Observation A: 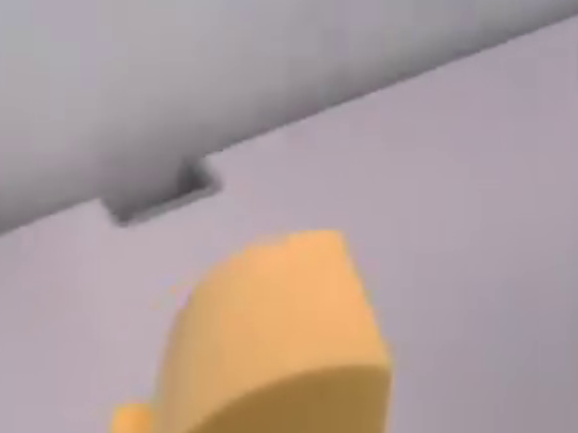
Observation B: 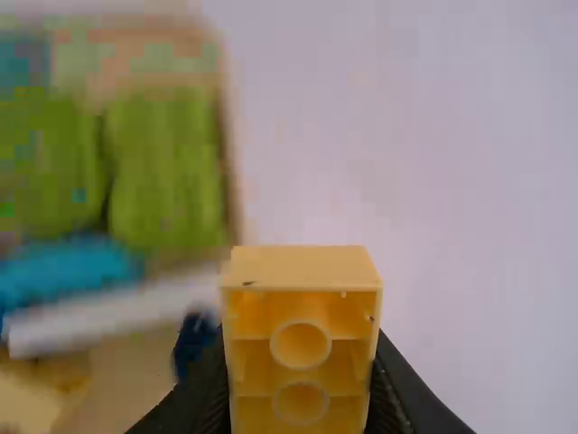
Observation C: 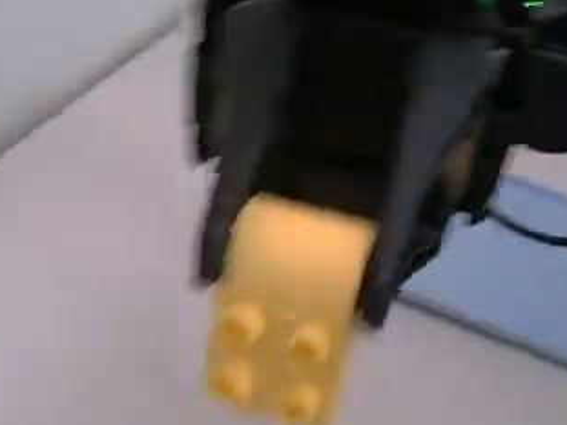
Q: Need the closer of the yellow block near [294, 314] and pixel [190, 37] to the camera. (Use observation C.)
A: yellow block near [294, 314]
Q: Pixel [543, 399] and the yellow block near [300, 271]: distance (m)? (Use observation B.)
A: 0.250
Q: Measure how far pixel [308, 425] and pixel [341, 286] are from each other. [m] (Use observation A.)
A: 0.017
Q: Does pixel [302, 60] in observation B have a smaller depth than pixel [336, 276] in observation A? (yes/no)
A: No
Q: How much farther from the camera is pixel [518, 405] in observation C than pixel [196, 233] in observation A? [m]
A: 0.103
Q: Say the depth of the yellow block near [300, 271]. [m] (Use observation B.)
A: 0.075
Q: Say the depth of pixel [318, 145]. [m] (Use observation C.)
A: 0.224
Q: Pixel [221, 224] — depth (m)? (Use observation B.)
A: 0.199
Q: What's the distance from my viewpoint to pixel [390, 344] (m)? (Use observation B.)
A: 0.080
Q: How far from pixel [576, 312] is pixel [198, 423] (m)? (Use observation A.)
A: 0.360
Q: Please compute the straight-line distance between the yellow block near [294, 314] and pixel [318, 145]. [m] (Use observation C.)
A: 0.082
